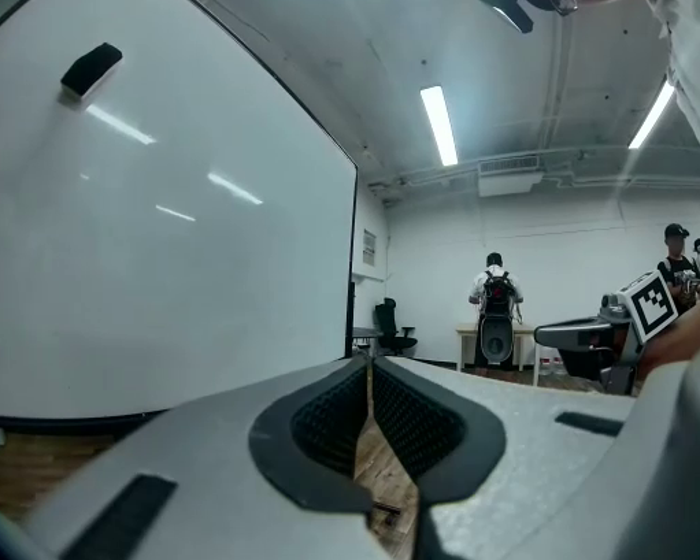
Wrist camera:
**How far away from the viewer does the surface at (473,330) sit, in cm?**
About 236.2 cm.

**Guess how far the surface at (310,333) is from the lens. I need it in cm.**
Depth: 73.5 cm.

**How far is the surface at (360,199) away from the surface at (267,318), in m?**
Around 3.089 m, point to point.

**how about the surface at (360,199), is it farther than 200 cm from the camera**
yes

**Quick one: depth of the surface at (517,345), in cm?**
Estimated at 268.7 cm.

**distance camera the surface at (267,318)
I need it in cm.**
That's 60.3 cm.

